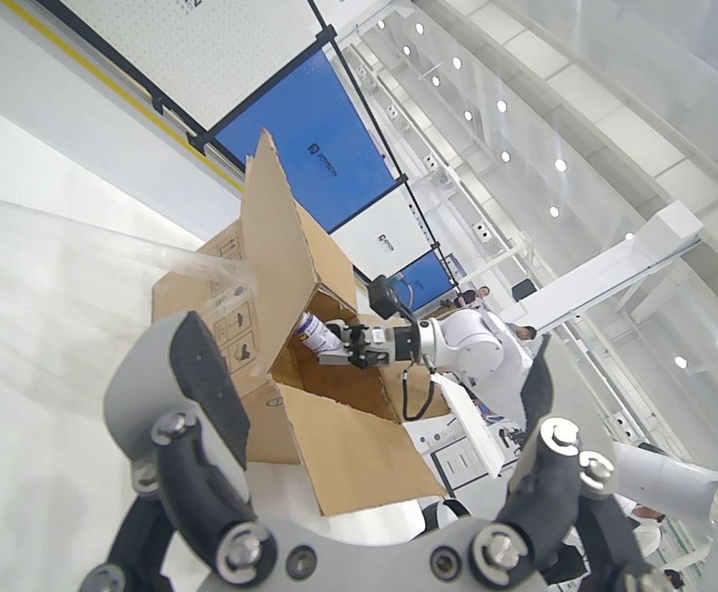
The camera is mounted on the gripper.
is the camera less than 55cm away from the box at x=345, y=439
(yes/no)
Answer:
yes
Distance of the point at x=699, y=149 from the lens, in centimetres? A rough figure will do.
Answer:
It's roughly 433cm from the lens.
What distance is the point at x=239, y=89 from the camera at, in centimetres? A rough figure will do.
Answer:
Somewhere near 228cm.
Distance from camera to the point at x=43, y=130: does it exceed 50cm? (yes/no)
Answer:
yes
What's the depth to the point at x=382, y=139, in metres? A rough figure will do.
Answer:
3.02m from the camera.
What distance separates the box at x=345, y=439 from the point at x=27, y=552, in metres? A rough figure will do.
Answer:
Close to 0.25m.
